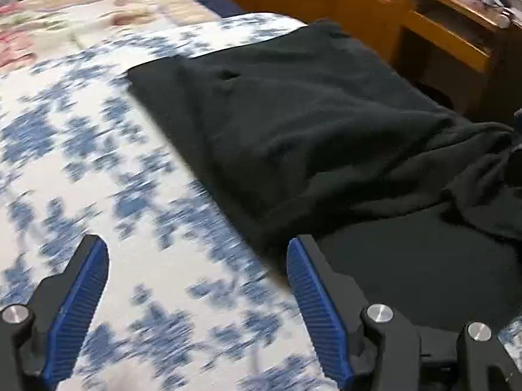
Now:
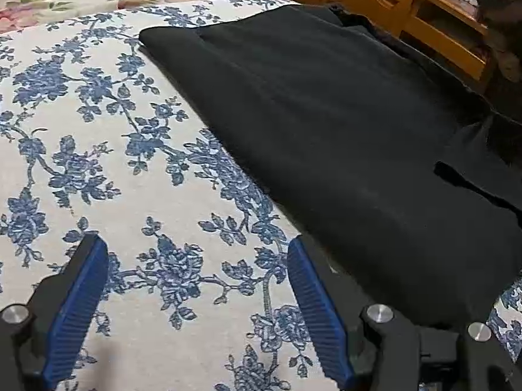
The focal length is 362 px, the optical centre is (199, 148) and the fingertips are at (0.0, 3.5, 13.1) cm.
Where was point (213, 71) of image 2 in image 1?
[202, 113]
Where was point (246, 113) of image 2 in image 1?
[235, 162]
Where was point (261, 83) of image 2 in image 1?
[249, 125]
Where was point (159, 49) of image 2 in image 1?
[146, 89]
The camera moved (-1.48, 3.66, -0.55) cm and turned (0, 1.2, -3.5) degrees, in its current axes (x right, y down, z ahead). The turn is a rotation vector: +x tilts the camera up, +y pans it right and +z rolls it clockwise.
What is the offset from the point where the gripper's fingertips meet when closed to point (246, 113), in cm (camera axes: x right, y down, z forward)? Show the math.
In image 1: (235, 162)
Lens distortion: small
With the camera's turn undone = (235, 162) rotated by (0, -1.2, 3.5) degrees = (226, 164)
Parallax in y = 164 − 113 = 51 px
Pixels from centre = 164 − 148 = 16 px
Depth = (focal length × move down − pixels from centre × move ahead) ÷ parallax = (362 × 3.66 − 16 × (-0.55)) ÷ 51 = (1324.92 − (-8.8)) ÷ 51 = 1333.72 ÷ 51 = 26.2 cm
Right of the camera = (x − centre x) × depth ÷ focal length = (246 − 199) × 26.2 ÷ 362 = 3.4 cm
Down from the camera = (y − centre y) × depth ÷ focal length = (113 − 148) × 26.2 ÷ 362 = -2.5 cm
Offset = (right, down, depth) − fingertips = (3.4, -2.5, 26.2) − (0.0, 3.5, 13.1) = (3.4, -6.0, 13.1) cm
Would the fingertips close on that exact spot? no
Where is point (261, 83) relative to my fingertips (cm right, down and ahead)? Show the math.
In image 1: (249, 125)
Lens distortion: small
With the camera's turn undone = (249, 125) rotated by (0, -1.2, 3.5) degrees = (243, 128)
Parallax in y = 128 − 83 = 45 px
Pixels from centre = 128 − 148 = -20 px
Depth = (focal length × move down − pixels from centre × move ahead) ÷ parallax = (362 × 3.66 − (-20) × (-0.55)) ÷ 45 = (1324.92 − 11) ÷ 45 = 1313.92 ÷ 45 = 29.2 cm
Right of the camera = (x − centre x) × depth ÷ focal length = (261 − 199) × 29.2 ÷ 362 = 5.0 cm
Down from the camera = (y − centre y) × depth ÷ focal length = (83 − 148) × 29.2 ÷ 362 = -5.2 cm
Offset = (right, down, depth) − fingertips = (5.0, -5.2, 29.2) − (0.0, 3.5, 13.1) = (5.0, -8.7, 16.1) cm
Would the fingertips close on that exact spot? no
